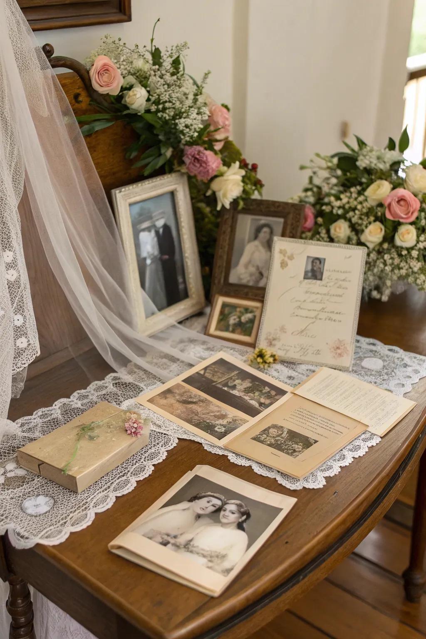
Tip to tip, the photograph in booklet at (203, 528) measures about 0.20 m.
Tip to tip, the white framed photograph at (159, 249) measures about 0.22 m.
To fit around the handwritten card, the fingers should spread 0.13 m.
